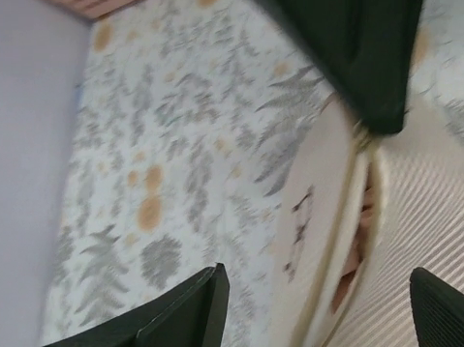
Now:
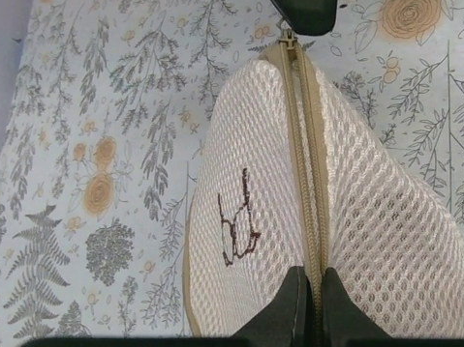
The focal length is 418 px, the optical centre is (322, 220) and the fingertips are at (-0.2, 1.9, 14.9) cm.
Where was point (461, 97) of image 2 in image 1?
[445, 118]
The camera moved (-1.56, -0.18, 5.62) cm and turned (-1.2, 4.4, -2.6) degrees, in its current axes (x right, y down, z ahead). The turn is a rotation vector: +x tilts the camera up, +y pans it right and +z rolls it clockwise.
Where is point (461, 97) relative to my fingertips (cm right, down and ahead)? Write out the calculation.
Match in image 1: (445, 118)
Lens distortion: small
With the camera's turn undone = (445, 118) rotated by (1.2, -4.4, 2.6) degrees = (416, 116)
Parallax in x = 416 - 461 = -45 px
Pixels from centre = 416 - 322 = 94 px
Depth = (focal length * move right - pixels from centre * move ahead) / parallax = (418 * (-1.56) - 94 * 5.62) / (-45) = (-652.08 - 528.28) / (-45) = -1180.36 / (-45) = 26.2 cm
Right of the camera = (x - centre x) * depth / focal length = (461 - 322) * 26.2 / 418 = 8.7 cm
Down from the camera = (y - centre y) * depth / focal length = (97 - 220) * 26.2 / 418 = -7.7 cm
Offset = (right, down, depth) - fingertips = (8.7, -7.7, 26.2) - (-0.2, 1.9, 14.9) = (8.9, -9.6, 11.3) cm
If I closed now, would that point be between the fingertips? no
